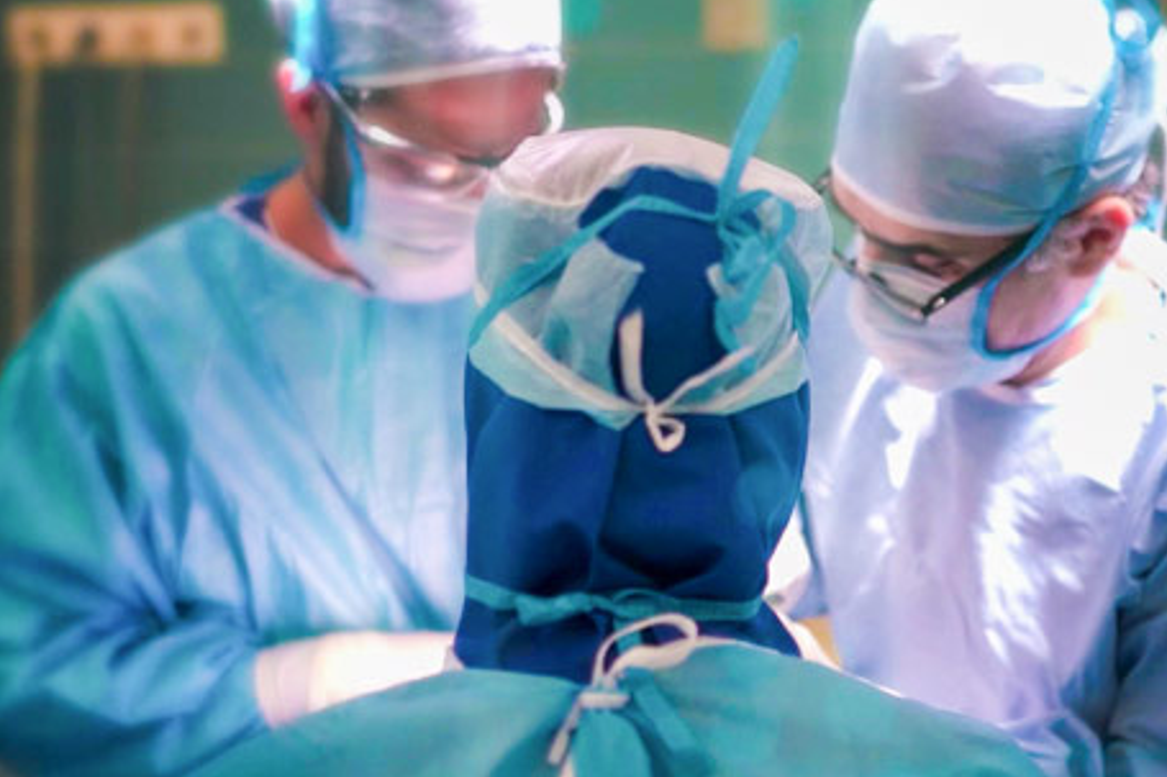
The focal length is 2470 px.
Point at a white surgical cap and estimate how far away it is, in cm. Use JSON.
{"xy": [996, 98], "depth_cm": 151.1}
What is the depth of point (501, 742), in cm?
120.0
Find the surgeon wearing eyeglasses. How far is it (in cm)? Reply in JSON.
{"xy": [1073, 442], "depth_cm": 158.3}
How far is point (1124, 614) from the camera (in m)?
1.543
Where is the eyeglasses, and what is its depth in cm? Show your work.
Position in the image: (432, 157)
Edges: (339, 116), (555, 129)
Size in pixels = sqrt((555 - 339)**2 + (129 - 116)**2) = 216 px
Physical size ~ 14.1 cm
Distance = focal length * physical size / size in pixels = 2470 * 14.1 / 216 = 161.2 cm
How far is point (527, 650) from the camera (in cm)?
125.9
